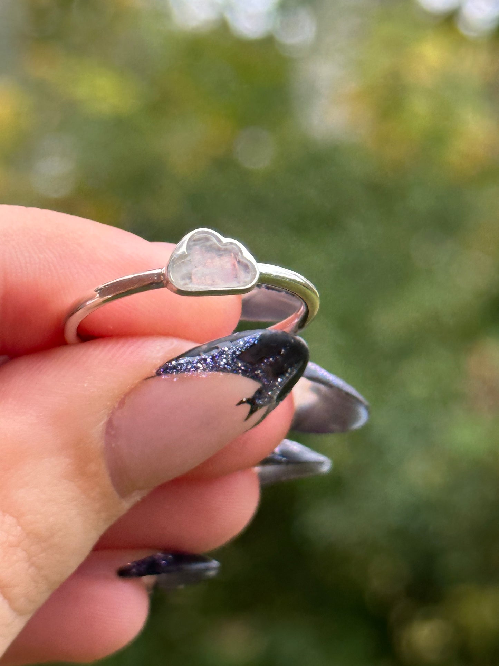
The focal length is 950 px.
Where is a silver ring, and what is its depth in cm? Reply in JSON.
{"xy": [216, 278], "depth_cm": 7.4}
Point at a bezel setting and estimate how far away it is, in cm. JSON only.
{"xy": [199, 269], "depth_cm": 7.4}
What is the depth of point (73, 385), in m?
0.08
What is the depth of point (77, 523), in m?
0.08
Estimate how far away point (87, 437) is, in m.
0.08
